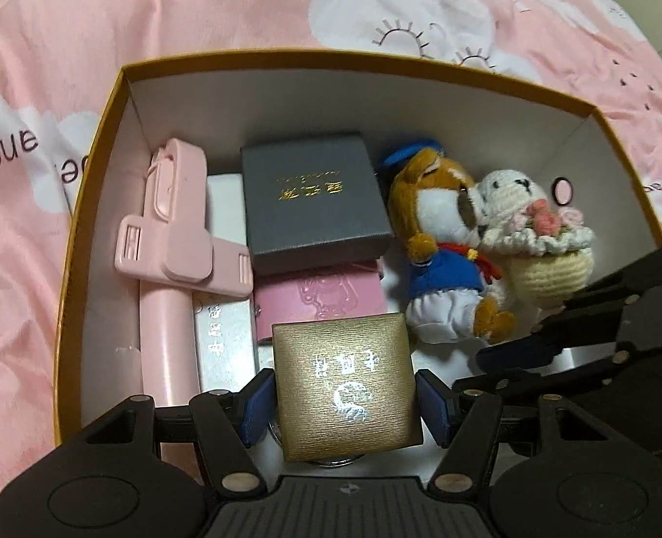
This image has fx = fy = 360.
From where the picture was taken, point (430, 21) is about 27.9 centimetres away.
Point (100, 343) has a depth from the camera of 11.4 centimetres.
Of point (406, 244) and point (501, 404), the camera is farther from point (406, 244).
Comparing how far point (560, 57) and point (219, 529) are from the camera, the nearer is point (219, 529).
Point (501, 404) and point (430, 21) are 33.9 centimetres apart.
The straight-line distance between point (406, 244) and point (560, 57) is 40.9 centimetres.
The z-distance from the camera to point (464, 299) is 18.0 centimetres.
